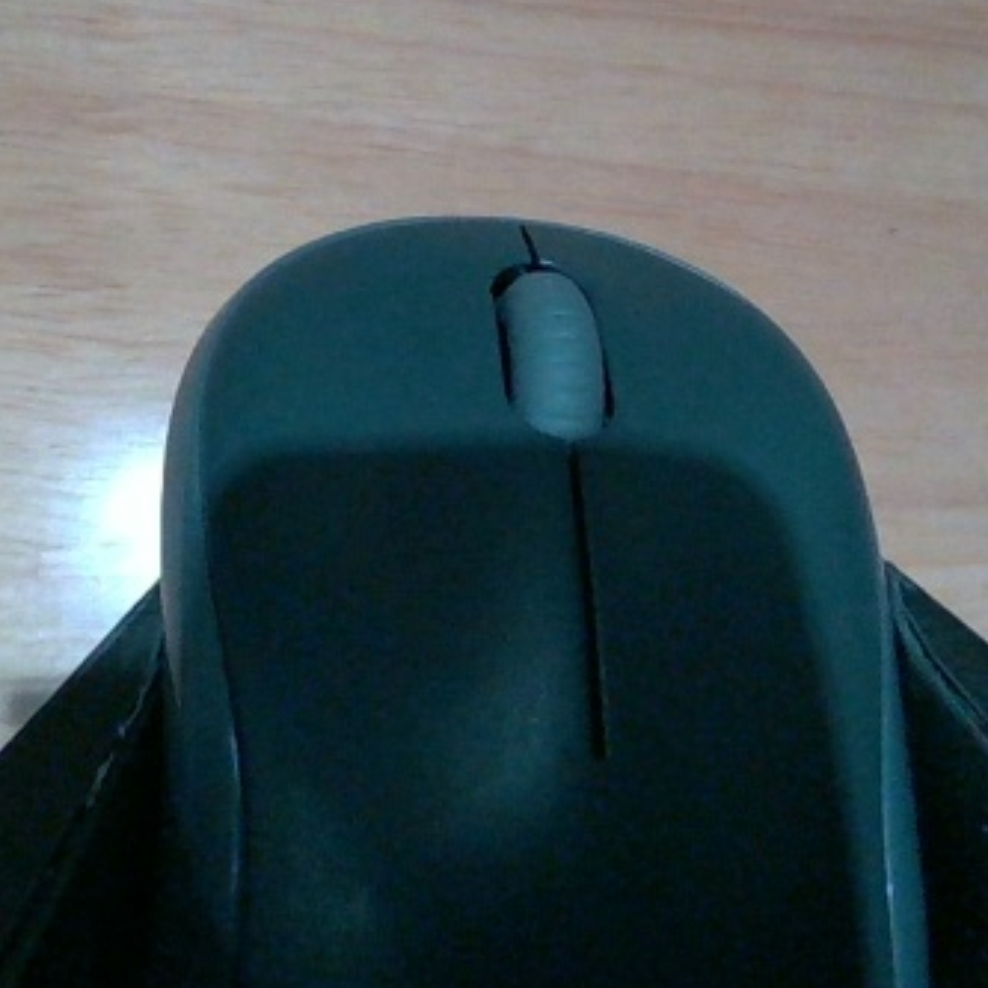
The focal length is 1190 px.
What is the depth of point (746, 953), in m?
0.073
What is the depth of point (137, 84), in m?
0.154
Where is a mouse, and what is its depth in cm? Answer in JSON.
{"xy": [532, 731], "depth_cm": 7.6}
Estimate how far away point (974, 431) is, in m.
0.144
